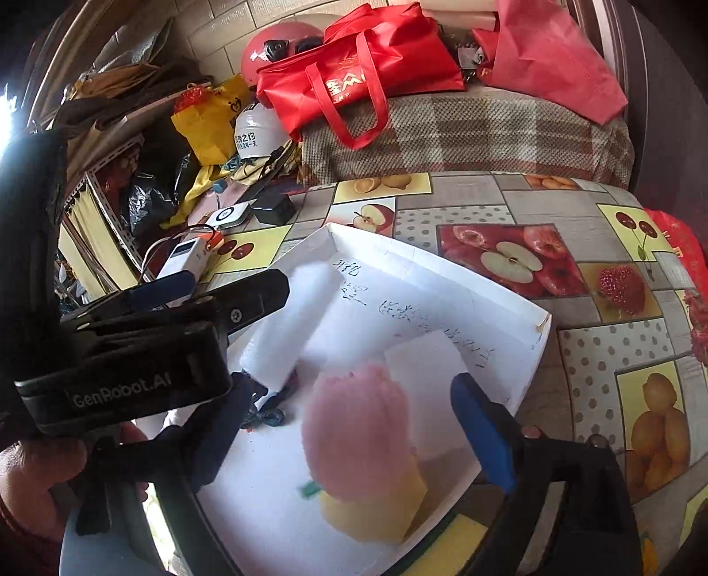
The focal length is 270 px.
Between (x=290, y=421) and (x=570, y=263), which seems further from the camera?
(x=570, y=263)

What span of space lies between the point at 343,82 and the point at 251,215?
304mm

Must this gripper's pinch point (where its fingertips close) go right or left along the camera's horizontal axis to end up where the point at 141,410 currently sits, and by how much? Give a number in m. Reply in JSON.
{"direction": "left", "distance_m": 0.058}

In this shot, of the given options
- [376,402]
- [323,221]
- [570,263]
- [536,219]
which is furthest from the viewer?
[323,221]

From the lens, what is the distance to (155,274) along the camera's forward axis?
34.40 inches

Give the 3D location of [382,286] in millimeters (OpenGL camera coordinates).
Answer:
(31, 14, -270)

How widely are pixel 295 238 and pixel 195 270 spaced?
0.543 ft

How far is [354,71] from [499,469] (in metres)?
0.55

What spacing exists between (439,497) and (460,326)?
138 mm

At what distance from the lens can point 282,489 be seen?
162mm

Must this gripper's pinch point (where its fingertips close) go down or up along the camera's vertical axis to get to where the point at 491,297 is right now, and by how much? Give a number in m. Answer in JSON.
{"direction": "up", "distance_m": 0.038}

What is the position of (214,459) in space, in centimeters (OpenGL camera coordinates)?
(-4.5, -5.3, -7.1)

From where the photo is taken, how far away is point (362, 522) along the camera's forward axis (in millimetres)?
121

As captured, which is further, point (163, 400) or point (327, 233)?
point (327, 233)

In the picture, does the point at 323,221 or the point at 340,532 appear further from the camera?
the point at 323,221

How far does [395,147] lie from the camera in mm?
480

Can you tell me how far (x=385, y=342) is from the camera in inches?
8.93

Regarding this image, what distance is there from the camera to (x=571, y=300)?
0.20 meters

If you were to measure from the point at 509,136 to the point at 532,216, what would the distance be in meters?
0.23

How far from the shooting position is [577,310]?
0.19 metres

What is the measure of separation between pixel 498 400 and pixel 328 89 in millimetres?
536

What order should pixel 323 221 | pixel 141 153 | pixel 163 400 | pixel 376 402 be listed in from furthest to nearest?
pixel 141 153 > pixel 323 221 > pixel 376 402 > pixel 163 400

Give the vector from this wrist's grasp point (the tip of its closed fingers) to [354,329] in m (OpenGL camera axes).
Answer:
(0.001, 0.010, -0.114)

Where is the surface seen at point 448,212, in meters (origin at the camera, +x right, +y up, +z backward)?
(0.128, 0.115, -0.329)

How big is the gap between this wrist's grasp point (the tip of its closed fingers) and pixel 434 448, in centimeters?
7.8

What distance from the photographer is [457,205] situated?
13.19 inches

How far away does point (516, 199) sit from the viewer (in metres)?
0.31
